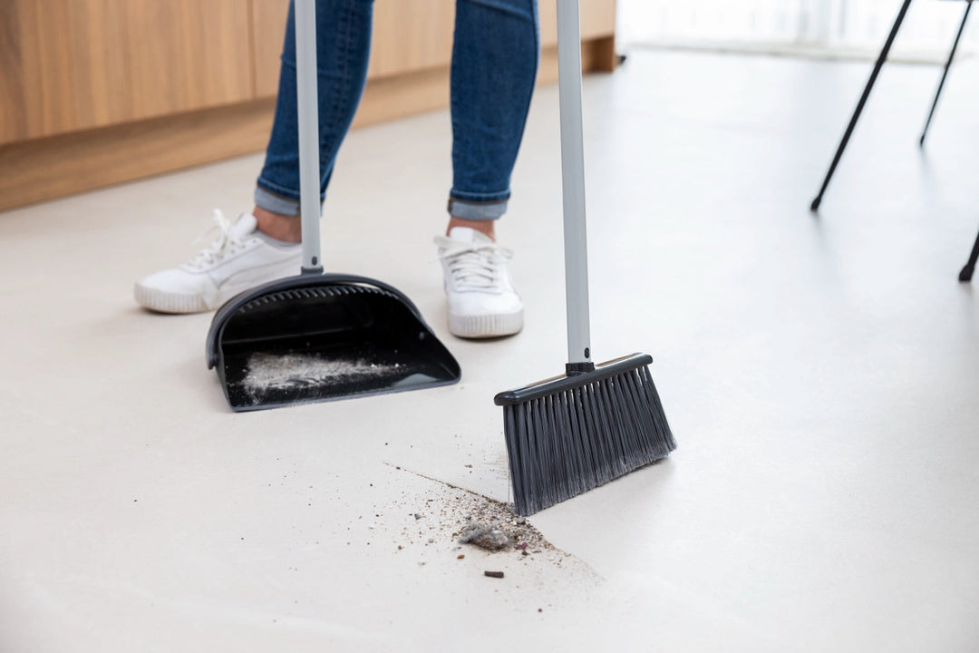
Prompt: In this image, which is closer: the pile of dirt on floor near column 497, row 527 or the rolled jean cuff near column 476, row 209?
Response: the pile of dirt on floor

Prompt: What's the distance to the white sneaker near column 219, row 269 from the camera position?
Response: about 223cm

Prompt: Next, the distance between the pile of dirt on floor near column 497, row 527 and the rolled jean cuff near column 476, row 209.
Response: about 66cm

